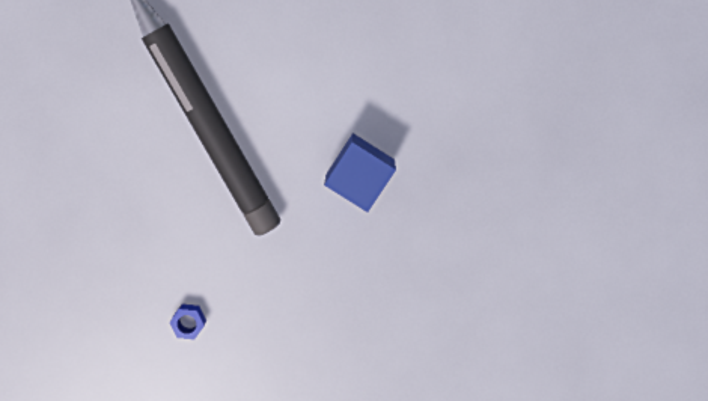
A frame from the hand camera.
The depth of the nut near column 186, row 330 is 16.4 in.
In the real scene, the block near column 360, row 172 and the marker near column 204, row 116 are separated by 2.6 in, point to point.
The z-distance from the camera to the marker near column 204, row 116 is 15.2 in.
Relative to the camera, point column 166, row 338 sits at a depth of 16.6 in.
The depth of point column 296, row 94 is 15.6 in.
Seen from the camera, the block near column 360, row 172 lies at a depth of 15.0 in.
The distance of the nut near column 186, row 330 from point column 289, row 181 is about 3.1 in.
